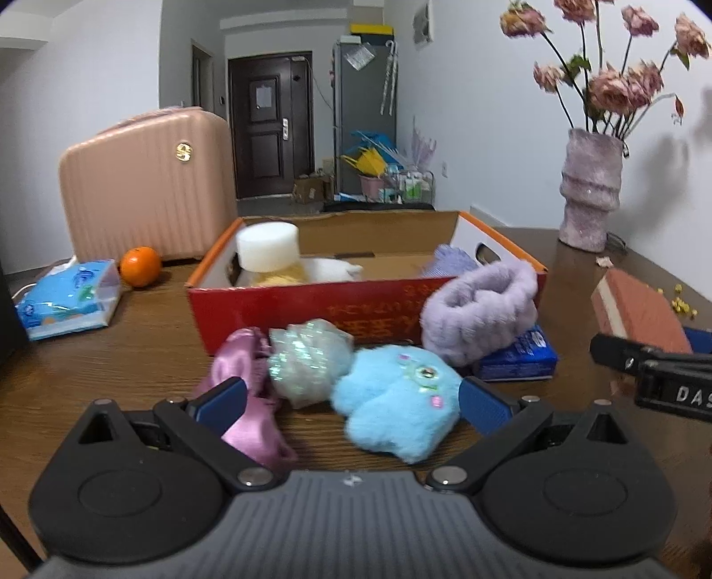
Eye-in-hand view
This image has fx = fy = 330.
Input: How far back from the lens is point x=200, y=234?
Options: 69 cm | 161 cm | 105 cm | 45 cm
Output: 45 cm
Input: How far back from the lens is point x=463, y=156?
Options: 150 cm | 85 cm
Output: 150 cm
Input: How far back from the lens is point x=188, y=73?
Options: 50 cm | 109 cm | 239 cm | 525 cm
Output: 239 cm
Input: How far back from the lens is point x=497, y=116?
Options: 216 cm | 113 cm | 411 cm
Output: 113 cm
